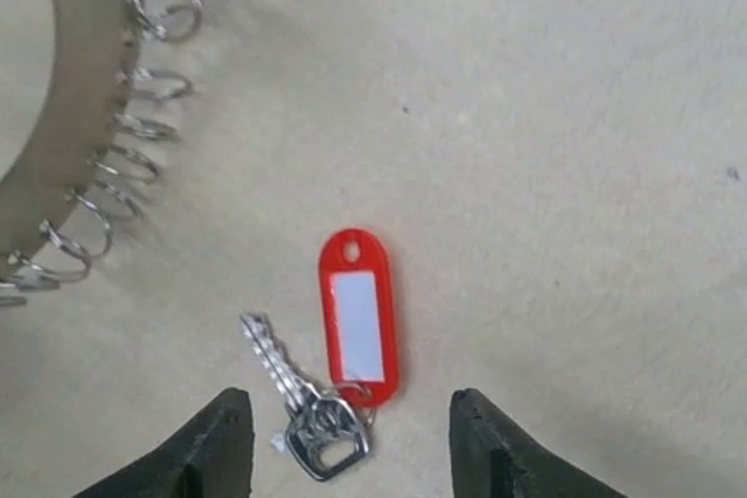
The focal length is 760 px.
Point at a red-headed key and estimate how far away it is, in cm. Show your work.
Pixel: (352, 258)
Endpoints: (350, 230), (370, 408)
Apparent span = sqrt((370 - 350)**2 + (408 - 230)**2) = 179 px
True span ~ 4.9 cm
Distance from the camera = focal length * true span / apparent span = 760 * 4.9 / 179 = 20.8 cm
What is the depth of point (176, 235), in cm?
22.8
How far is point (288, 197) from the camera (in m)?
0.213
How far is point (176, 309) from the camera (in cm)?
23.1
